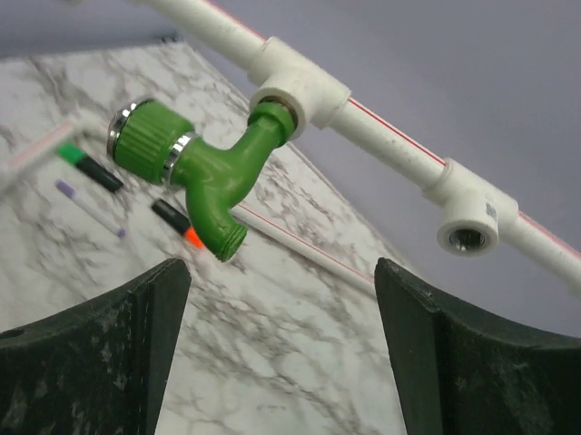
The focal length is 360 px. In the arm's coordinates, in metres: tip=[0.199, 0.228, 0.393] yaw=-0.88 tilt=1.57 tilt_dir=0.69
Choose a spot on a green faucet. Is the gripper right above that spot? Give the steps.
Green faucet: pixel (205, 169)
Spot straight below the gripper: (148, 427)
Error right in the image ≈ -0.038 m (as if seen from straight overhead; perspective puts the point's pixel right of the landing spot)
Error up in the image ≈ 0.045 m
Image right, in the arm's axes = (cos(yaw), sin(yaw)) = (cos(-0.88), sin(-0.88)) = (0.637, -0.771)
Image up, in the arm's axes = (-sin(yaw), cos(yaw)) = (0.771, 0.637)
Move = error right × image right + error up × image up = -0.038 × (0.637, -0.771) + 0.045 × (0.771, 0.637) = (0.010, 0.058) m
New position = tip + move = (0.199, 0.228) + (0.010, 0.058) = (0.209, 0.286) m
Length of the move = √(0.010² + 0.058²) = 0.059 m
Lined up (within 0.02 m)? 0.059 ≥ 0.02, so no
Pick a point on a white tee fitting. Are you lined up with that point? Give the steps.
White tee fitting: pixel (300, 91)
Spot straight below the gripper: (148, 427)
Error right in the image ≈ 0.003 m
Error up in the image ≈ 0.113 m
Image right, in the arm's axes = (cos(yaw), sin(yaw)) = (cos(-0.88), sin(-0.88)) = (0.637, -0.771)
Image up, in the arm's axes = (-sin(yaw), cos(yaw)) = (0.771, 0.637)
Move = error right × image right + error up × image up = 0.003 × (0.637, -0.771) + 0.113 × (0.771, 0.637) = (0.089, 0.070) m
New position = tip + move = (0.199, 0.228) + (0.089, 0.070) = (0.288, 0.298) m
Length of the move = √(0.089² + 0.070²) = 0.113 m
Lined up (within 0.02 m)? 0.113 ≥ 0.02, so no
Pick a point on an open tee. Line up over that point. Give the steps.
Open tee: pixel (467, 231)
Spot straight below the gripper: (148, 427)
Error right in the image ≈ 0.144 m
Error up in the image ≈ 0.070 m
Image right, in the arm's axes = (cos(yaw), sin(yaw)) = (cos(-0.88), sin(-0.88)) = (0.637, -0.771)
Image up, in the arm's axes = (-sin(yaw), cos(yaw)) = (0.771, 0.637)
Move = error right × image right + error up × image up = 0.144 × (0.637, -0.771) + 0.070 × (0.771, 0.637) = (0.146, -0.066) m
New position = tip + move = (0.199, 0.228) + (0.146, -0.066) = (0.345, 0.162) m
Length of the move = √(0.146² + (-0.066)²) = 0.160 m
Lined up before the move (within 0.02 m)? 0.160 ≥ 0.02, so no
